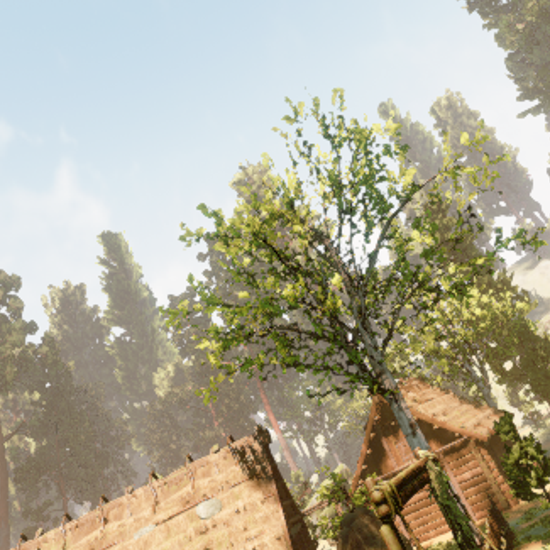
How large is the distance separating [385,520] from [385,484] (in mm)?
562

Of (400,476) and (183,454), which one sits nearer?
(400,476)

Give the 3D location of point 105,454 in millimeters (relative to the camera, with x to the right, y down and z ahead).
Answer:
(-22537, 23059, 76890)

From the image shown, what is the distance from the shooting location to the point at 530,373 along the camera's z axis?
4212cm

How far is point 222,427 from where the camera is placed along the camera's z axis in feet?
271

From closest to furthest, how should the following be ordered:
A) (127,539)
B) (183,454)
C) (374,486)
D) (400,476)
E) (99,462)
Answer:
(374,486) < (400,476) < (127,539) < (99,462) < (183,454)

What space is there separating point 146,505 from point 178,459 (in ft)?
197

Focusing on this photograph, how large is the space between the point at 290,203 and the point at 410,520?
829 inches

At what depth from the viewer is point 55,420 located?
246 feet

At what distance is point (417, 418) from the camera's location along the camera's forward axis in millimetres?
32223

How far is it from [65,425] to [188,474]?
2139 inches

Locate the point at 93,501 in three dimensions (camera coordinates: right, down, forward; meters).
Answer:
(-23.32, 28.34, 75.31)

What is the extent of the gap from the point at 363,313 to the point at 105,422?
70.4 metres

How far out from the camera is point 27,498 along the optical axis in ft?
241

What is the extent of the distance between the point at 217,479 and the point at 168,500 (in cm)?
218

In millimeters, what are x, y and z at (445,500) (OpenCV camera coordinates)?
(3464, 4415, 11720)

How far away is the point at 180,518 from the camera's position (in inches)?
907

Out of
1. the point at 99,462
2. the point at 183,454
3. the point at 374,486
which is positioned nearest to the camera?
the point at 374,486

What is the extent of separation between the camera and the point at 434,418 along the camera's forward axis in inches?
1246

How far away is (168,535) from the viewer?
74.6 feet

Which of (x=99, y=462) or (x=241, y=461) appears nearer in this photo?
(x=241, y=461)

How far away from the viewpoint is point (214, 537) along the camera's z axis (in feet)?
71.2

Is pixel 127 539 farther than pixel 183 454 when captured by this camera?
No
